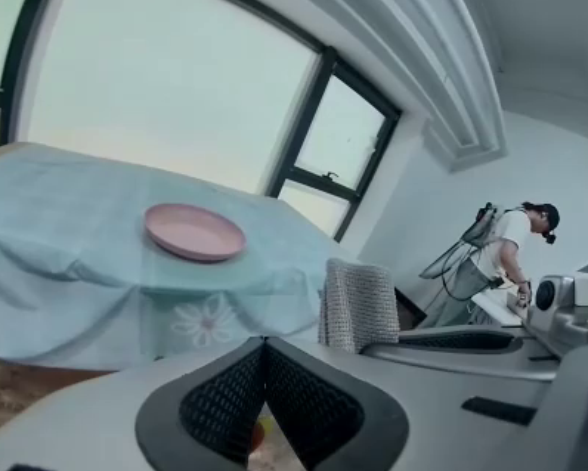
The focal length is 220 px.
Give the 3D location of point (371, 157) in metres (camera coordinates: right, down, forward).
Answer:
(0.690, -0.679, 1.869)

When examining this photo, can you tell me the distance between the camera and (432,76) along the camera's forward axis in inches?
51.78

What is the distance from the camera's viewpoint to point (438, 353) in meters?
0.099

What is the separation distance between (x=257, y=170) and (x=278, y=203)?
1.361 feet

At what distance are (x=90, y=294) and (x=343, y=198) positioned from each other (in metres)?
1.840

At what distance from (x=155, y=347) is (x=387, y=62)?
178.7cm

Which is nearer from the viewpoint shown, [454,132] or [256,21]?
[256,21]

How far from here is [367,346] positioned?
0.125m

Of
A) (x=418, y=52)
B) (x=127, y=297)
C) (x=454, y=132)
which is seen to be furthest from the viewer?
(x=454, y=132)

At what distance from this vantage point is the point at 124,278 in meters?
0.298

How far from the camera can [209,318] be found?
41.3 centimetres

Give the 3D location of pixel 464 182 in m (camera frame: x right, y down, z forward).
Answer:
(1.762, -0.521, 2.009)

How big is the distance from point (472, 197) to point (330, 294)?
8.374 ft

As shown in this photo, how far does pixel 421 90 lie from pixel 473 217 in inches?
50.84

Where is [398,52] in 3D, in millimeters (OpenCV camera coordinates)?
(720, -1184, 1161)

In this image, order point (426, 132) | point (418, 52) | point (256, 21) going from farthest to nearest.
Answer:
point (426, 132) → point (418, 52) → point (256, 21)

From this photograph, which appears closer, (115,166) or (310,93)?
(115,166)

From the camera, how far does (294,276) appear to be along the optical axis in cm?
55.4

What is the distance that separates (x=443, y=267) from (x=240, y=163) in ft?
5.268

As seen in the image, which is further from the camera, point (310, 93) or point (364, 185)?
point (364, 185)

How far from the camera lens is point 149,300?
0.329m

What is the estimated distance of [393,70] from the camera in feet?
3.987

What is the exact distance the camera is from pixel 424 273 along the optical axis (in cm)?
159.0
